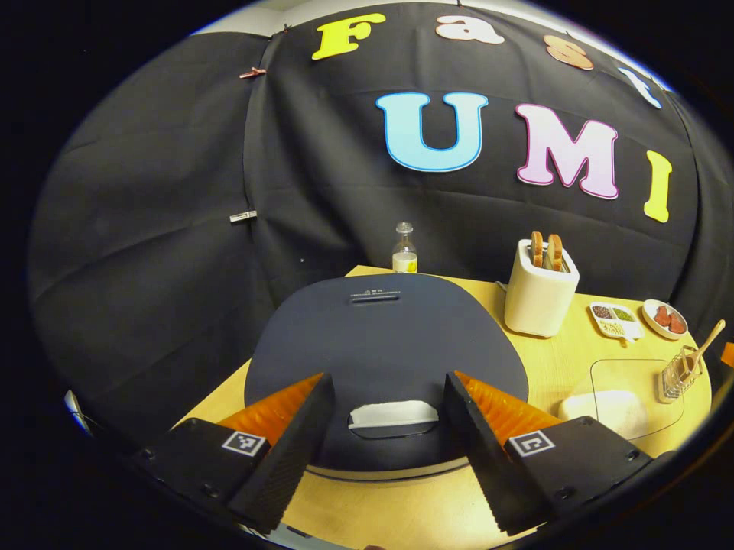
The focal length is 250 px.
point <381, 331> depth from viewpoint: 207 mm
lens-to-point <472, 163> distance: 578 mm
closest between point <217, 203> and point <254, 426>: point <254, 426>
point <586, 302> range from camera: 472 mm
point <414, 192> distance from viewpoint: 679 mm
point <546, 313> range from camera: 369 mm
point <254, 426> / point <472, 163> distance: 746 mm
